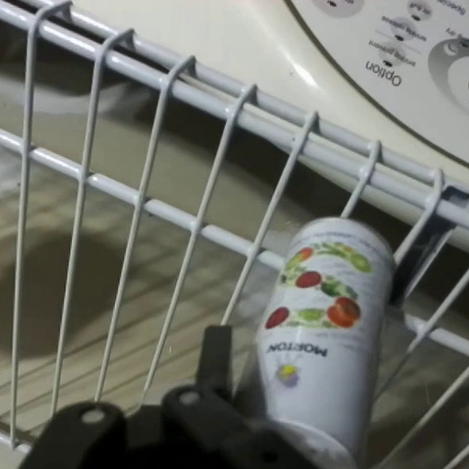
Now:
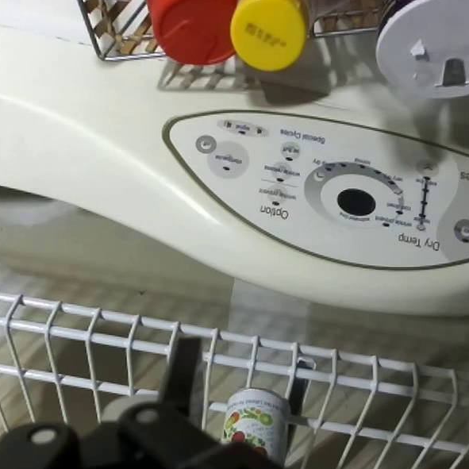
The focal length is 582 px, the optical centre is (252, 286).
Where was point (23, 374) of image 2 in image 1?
out of view
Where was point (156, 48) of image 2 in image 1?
out of view
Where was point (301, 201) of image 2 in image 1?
[421, 70]
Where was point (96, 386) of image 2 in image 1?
[85, 176]
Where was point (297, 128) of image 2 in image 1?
out of view
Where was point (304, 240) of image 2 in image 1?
[416, 118]
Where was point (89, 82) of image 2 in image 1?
out of view
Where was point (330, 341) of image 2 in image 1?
hidden
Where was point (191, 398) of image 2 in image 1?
on the gripper
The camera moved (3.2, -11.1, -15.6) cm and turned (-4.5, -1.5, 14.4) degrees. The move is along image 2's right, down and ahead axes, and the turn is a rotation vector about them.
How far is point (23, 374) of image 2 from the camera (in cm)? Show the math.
Match in image 1: out of view, so can't triangulate
Depth by eye ≈ 38.5 cm
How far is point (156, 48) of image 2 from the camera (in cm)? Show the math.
Match in image 1: out of view, so can't triangulate
Depth by eye ≈ 44.5 cm
